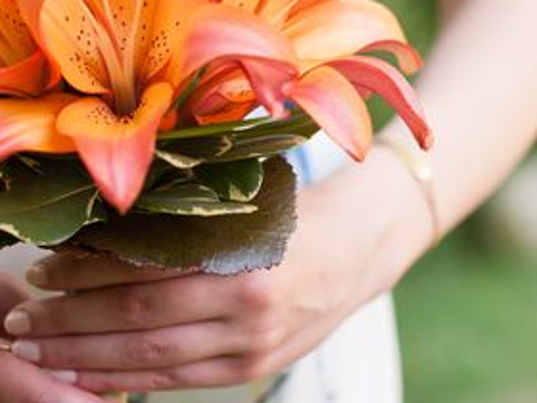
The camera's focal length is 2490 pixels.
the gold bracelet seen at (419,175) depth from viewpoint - 96.9cm
